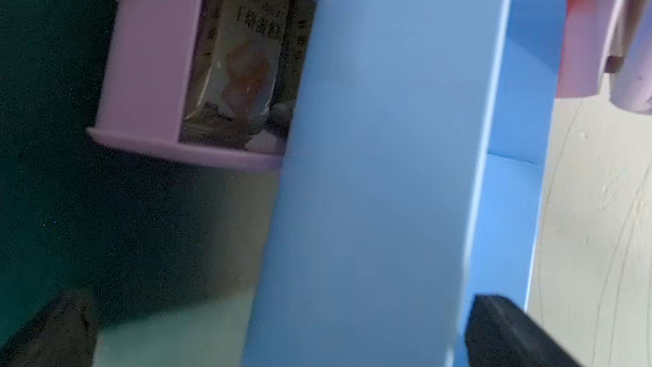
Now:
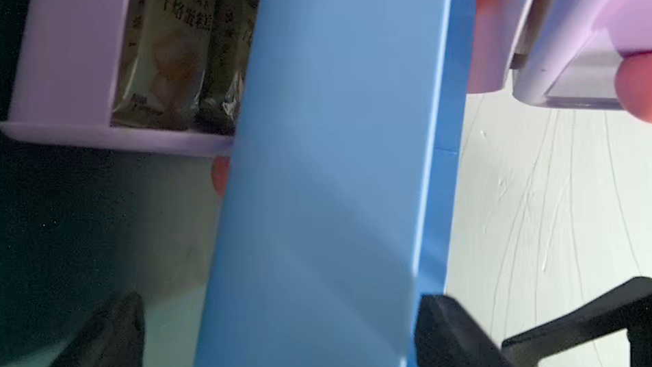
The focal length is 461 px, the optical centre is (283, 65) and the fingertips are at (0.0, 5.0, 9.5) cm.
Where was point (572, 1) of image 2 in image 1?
out of view
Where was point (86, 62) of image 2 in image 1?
[161, 76]
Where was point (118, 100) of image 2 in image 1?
[190, 109]
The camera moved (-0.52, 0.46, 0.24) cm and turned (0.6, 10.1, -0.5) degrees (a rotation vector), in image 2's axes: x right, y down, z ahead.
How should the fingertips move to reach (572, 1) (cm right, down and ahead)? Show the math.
Same point in image 1: out of view, so can't triangulate
Depth by eye ≈ 11.2 cm
Right of the camera = (x - centre x) · depth / focal length = (572 - 283) · 11.2 / 461 = 7.0 cm
Down from the camera = (y - centre y) · depth / focal length = (1 - 65) · 11.2 / 461 = -1.6 cm
From the fingertips = (right, down, depth) - fingertips = (7.0, -1.6, 11.2) - (0.0, 5.0, 9.5) = (7.0, -6.6, 1.7) cm
Would the fingertips close on that exact spot? no
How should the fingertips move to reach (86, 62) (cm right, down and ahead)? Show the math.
Same point in image 1: (161, 76)
Lens distortion: small
Without the rotation = (161, 76) rotated by (-0.6, -10.1, 0.5) degrees = (69, 80)
Shift in y = 80 - 62 = 18 px
Pixels from centre = 80 - 65 = 15 px
Depth = (focal length · move down - pixels from centre · move ahead) / shift = (461 · 0.46 - 15 · 0.24) / 18 = (212.06 - 3.6) / 18 = 208.46 / 18 = 11.6 cm
Right of the camera = (x - centre x) · depth / focal length = (86 - 283) · 11.6 / 461 = -5.0 cm
Down from the camera = (y - centre y) · depth / focal length = (62 - 65) · 11.6 / 461 = -0.1 cm
From the fingertips = (right, down, depth) - fingertips = (-5.0, -0.1, 11.6) - (0.0, 5.0, 9.5) = (-5.0, -5.1, 2.1) cm
Would the fingertips close on that exact spot? no
